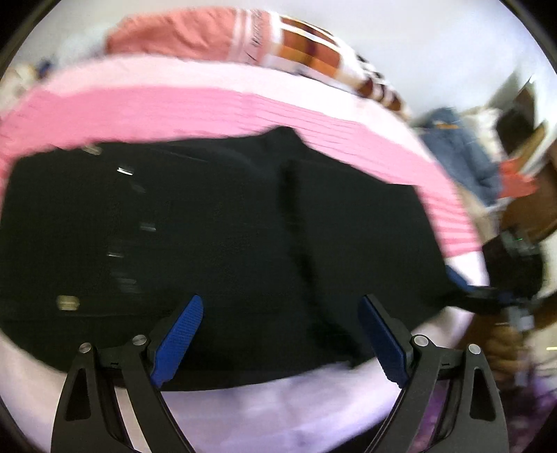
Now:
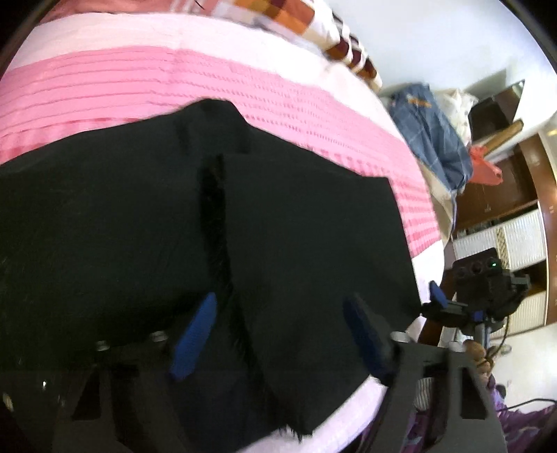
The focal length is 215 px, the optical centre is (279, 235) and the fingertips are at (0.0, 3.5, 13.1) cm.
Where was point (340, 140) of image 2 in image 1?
[378, 161]
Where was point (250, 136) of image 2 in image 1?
[309, 153]
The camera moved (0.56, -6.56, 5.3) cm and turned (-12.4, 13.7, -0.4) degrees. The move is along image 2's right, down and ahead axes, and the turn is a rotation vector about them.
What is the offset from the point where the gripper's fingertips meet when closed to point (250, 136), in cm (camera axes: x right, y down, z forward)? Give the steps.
Same point in image 1: (309, 153)
Lens distortion: small
With the camera's turn undone = (309, 153) rotated by (12.4, -13.7, 0.4) degrees = (258, 94)
Parallax in y = 94 − 136 = -42 px
Pixels from centre = 94 − 235 = -141 px
Depth = (focal length × move down − pixels from centre × move ahead) / parallax = (215 × (-6.56) − (-141) × 5.3) / (-42) = (-1410.4 − (-747.3)) / (-42) = -663.1 / (-42) = 15.8 cm
Right of the camera ≈ -2.3 cm
Down from the camera ≈ -7.9 cm
Offset = (right, down, depth) − fingertips = (-2.3, -7.9, 15.8) − (0.0, 3.5, 13.1) = (-2.3, -11.4, 2.7) cm
Between the fingers? no
